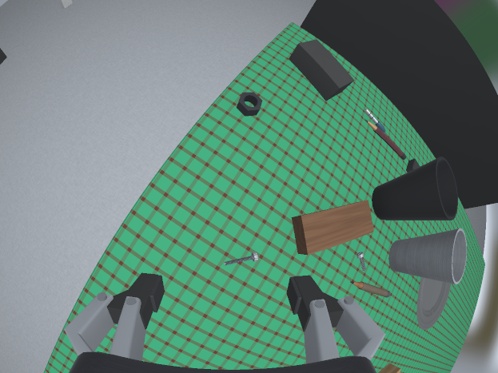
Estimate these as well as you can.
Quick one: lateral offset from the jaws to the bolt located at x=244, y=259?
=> Right: 1.8 cm
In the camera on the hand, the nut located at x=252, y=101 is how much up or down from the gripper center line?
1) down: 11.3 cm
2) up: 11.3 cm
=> 2
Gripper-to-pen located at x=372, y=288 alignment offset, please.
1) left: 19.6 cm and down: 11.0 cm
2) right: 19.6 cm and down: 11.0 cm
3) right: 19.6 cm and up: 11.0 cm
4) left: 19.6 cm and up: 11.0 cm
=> 2
